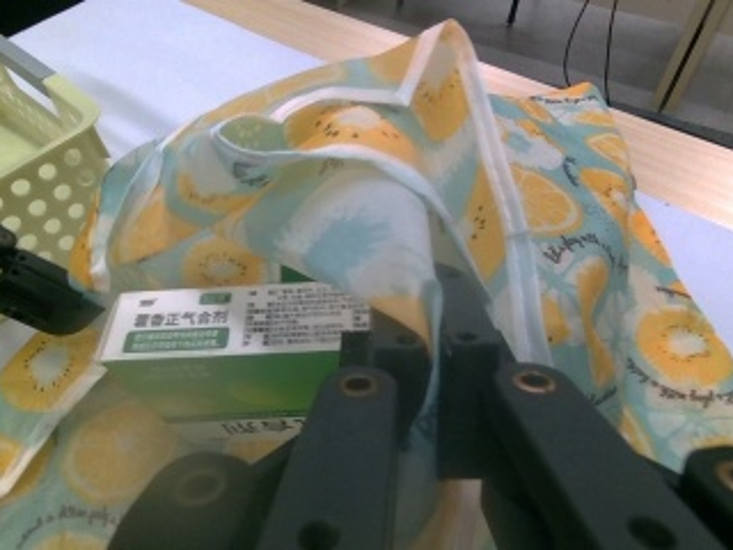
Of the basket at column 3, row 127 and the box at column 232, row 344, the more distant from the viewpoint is the basket.
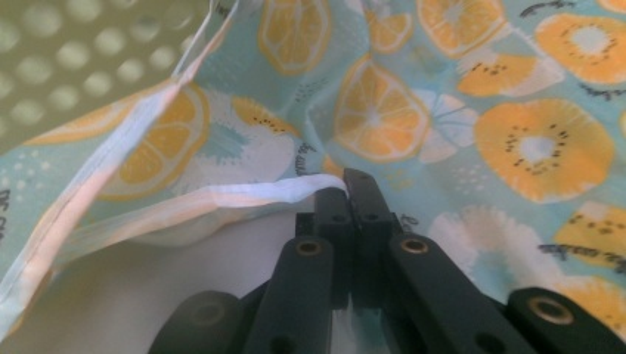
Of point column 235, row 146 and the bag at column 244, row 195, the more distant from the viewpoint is point column 235, row 146.
